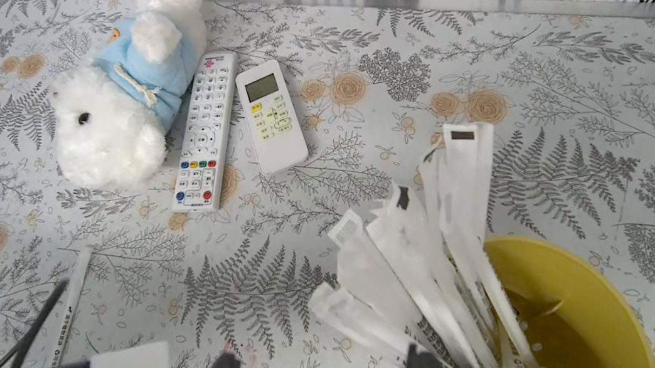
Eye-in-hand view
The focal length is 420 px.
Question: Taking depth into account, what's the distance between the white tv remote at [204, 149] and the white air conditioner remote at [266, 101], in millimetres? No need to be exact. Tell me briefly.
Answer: Around 83 millimeters, point to point.

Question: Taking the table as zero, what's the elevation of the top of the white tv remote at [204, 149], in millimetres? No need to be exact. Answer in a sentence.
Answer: It reaches 24 millimeters.

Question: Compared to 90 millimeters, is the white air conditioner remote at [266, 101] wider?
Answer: No.

